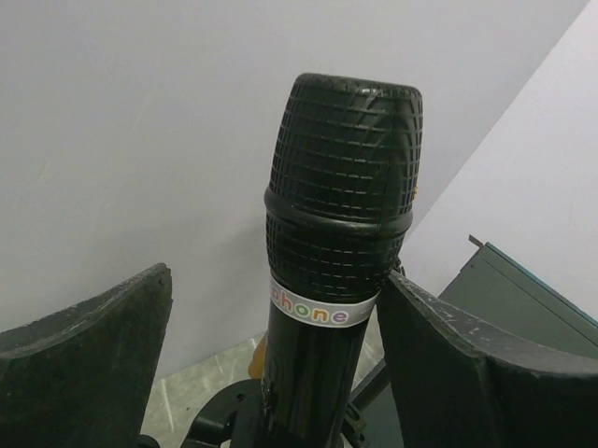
Query: Please give distance of pixel [407, 297] from pixel [310, 95]. Report lengths in m. Answer in JSON.
Result: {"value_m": 0.061}
Query: Is the gap between the camera and pixel [418, 244] smaller than 0.5 m? Answer in JSON.
Result: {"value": false}
Query: i need the depth for pixel [278, 158]
Report lengths in m. Answer in JSON.
Result: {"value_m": 0.115}
Query: Checking: how far is pixel [141, 313] from my camera right now in m? Answer in JSON.
Result: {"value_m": 0.116}
Query: Distance of pixel [141, 313] relative to pixel [418, 244] in m? Answer in JSON.
Result: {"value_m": 0.742}
Query: how far is it pixel [278, 158] to pixel [306, 419]
Report lengths in m. Answer in JSON.
Result: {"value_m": 0.091}
Query: How far off is pixel [310, 95] from whoever took this picture in m? Answer in JSON.
Result: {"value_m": 0.105}
Query: Is the camera more than 0.2 m away from pixel [91, 340]? Answer in JSON.
Result: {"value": false}
